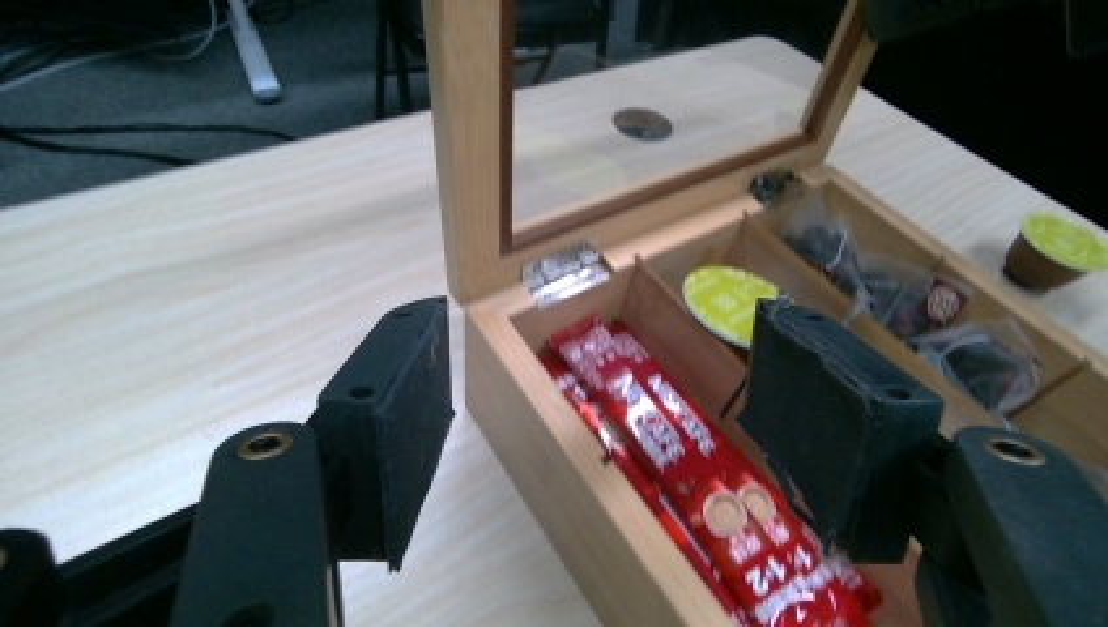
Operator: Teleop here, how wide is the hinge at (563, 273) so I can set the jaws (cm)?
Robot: 1.9 centimeters
